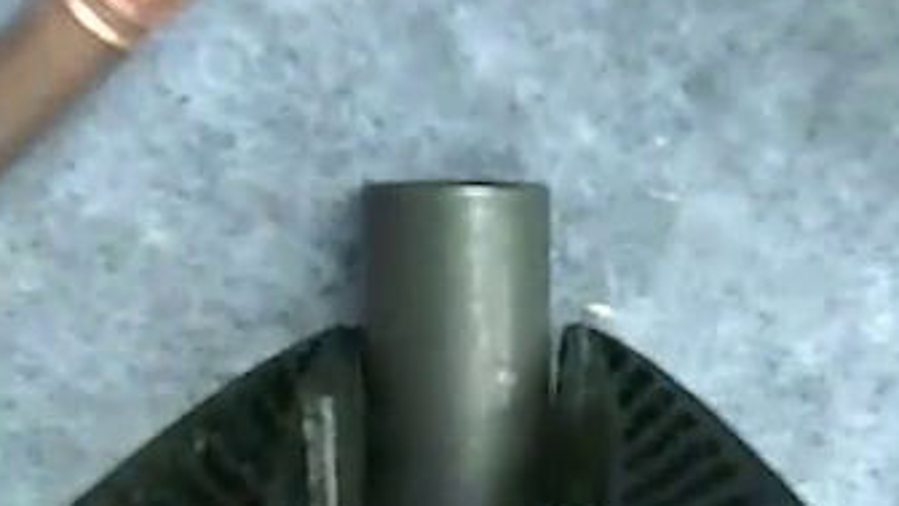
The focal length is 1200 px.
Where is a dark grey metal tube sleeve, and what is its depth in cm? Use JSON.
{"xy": [458, 250], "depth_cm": 10.6}
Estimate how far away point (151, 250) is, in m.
0.122
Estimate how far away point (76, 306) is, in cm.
12.5
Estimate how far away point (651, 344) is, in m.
0.126
